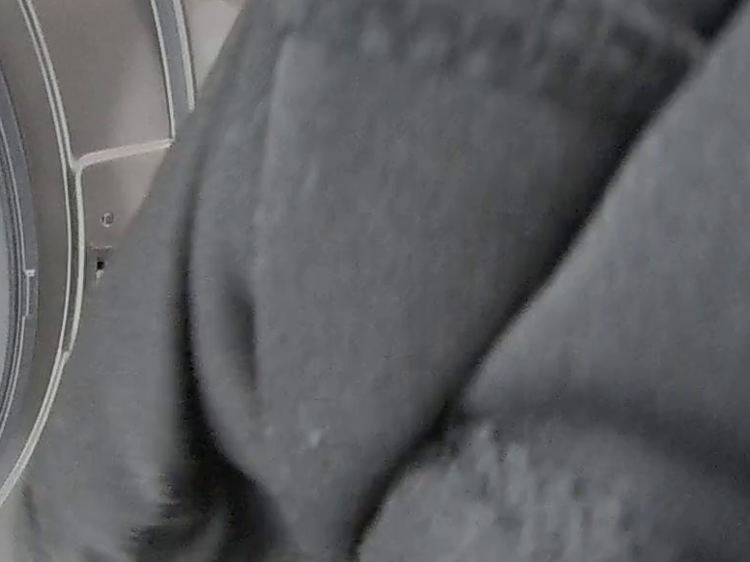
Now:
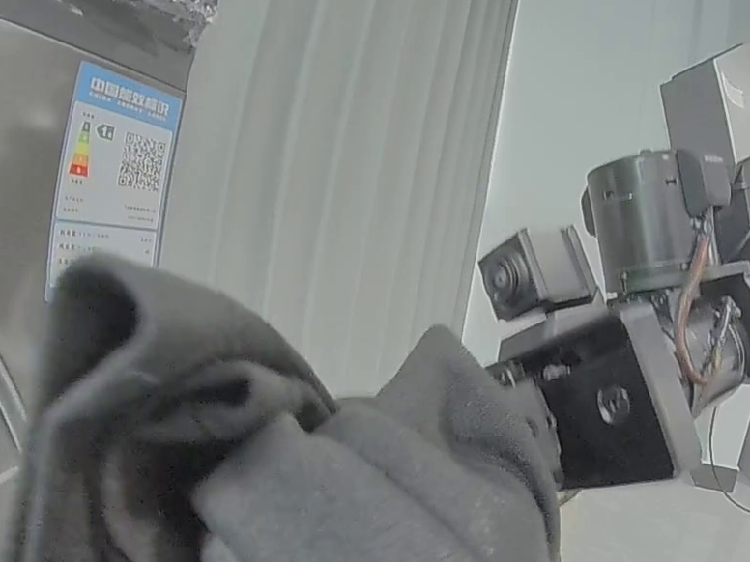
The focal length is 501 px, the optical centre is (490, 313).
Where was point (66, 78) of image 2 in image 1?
out of view
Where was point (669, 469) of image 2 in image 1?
moved
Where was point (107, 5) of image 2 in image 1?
out of view
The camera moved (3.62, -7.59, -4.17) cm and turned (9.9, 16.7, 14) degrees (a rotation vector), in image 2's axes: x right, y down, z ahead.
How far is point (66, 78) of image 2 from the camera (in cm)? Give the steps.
Same point in image 1: out of view, so can't triangulate
Depth ≈ 16.4 cm
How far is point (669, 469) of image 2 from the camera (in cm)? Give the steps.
Same point in image 1: it moved, so can't triangulate
Depth ≈ 13.1 cm
